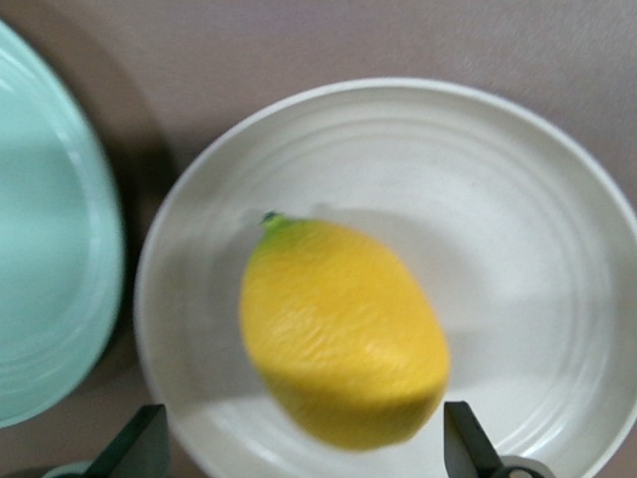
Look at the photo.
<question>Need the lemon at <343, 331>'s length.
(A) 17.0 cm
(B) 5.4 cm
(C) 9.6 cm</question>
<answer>C</answer>
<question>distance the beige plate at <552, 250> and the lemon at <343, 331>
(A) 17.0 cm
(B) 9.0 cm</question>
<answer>B</answer>
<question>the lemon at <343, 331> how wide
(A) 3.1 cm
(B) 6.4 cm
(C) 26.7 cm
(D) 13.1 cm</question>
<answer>B</answer>
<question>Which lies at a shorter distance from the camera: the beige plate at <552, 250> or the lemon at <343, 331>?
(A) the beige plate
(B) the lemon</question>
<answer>B</answer>
